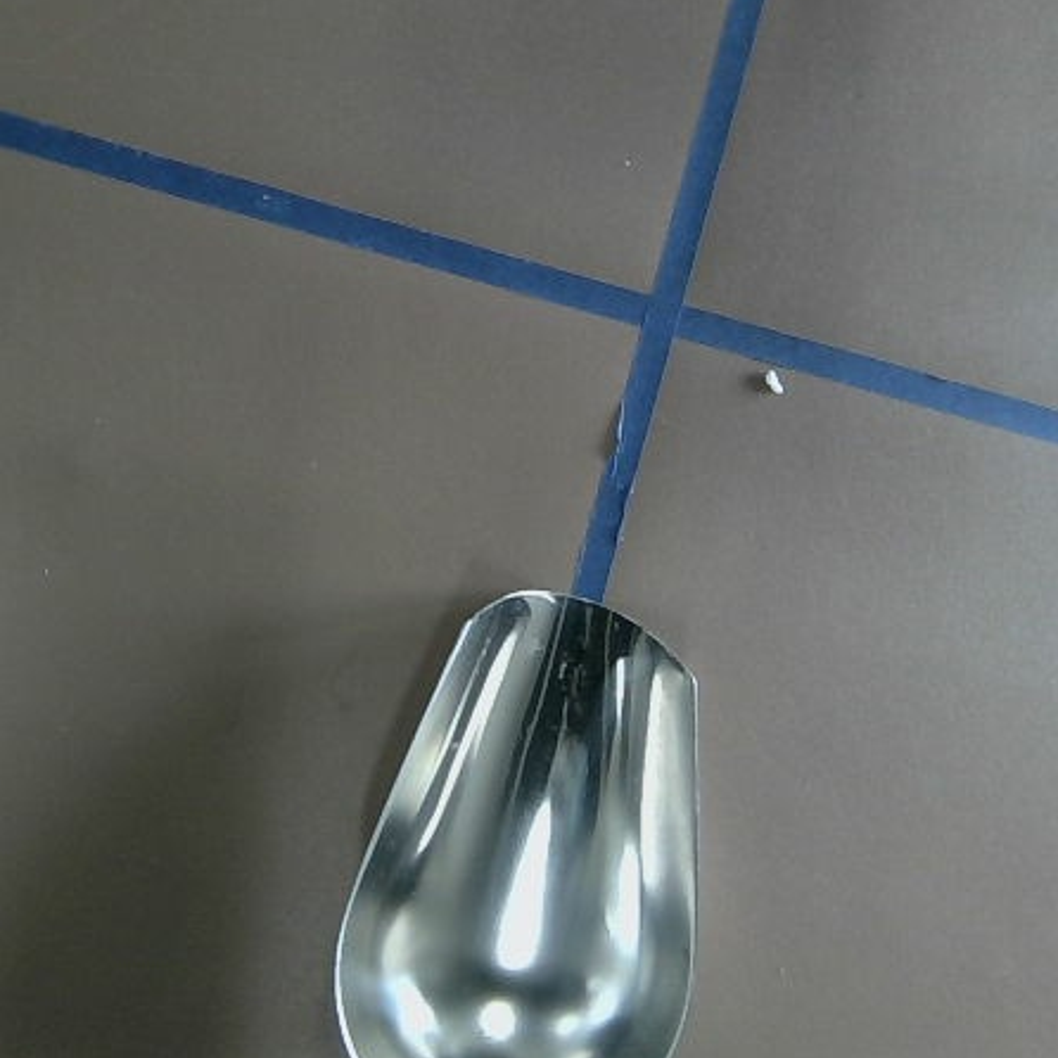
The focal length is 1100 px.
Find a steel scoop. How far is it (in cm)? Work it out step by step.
Position in the image: (520, 921)
Edge pixels: (373, 836), (696, 836)
Span in the image = 696 − 373 = 323 px
Real span ≈ 9.3 cm
Distance from the camera = focal length × real span / span in the image = 1100 × 9.3 / 323 = 31.7 cm
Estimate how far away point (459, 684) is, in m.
0.303
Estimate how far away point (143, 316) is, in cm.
31.8
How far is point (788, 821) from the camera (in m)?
0.337
